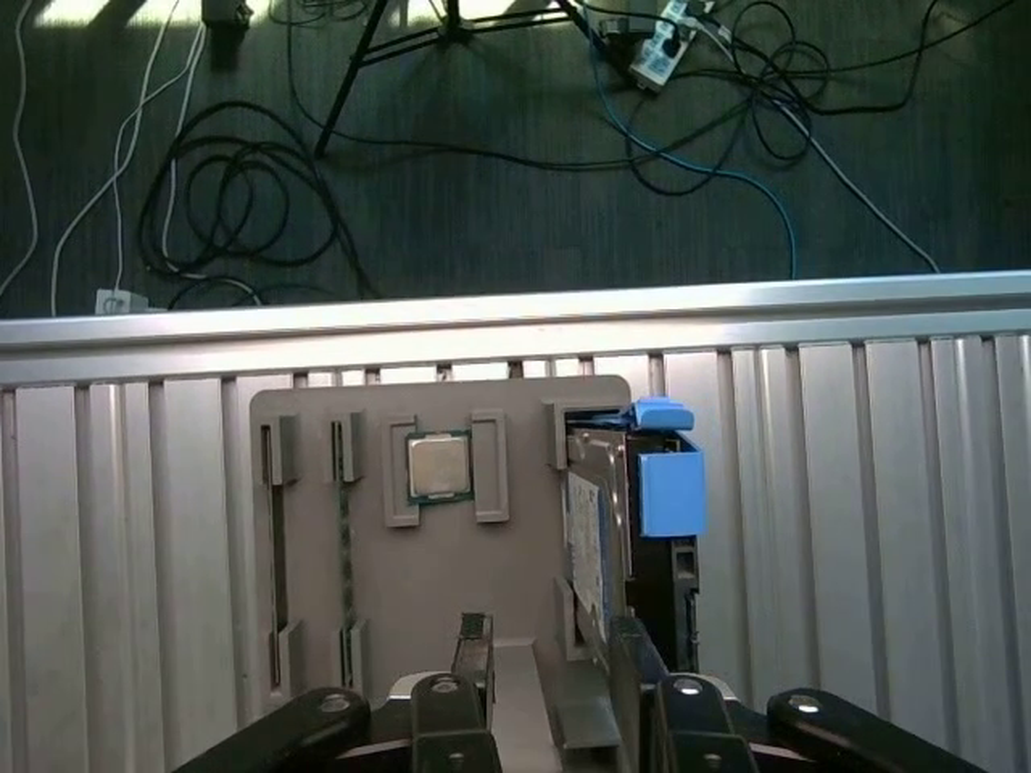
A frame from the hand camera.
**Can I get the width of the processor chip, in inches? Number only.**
1.3

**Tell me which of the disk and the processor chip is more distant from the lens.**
processor chip

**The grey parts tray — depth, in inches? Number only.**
13.5

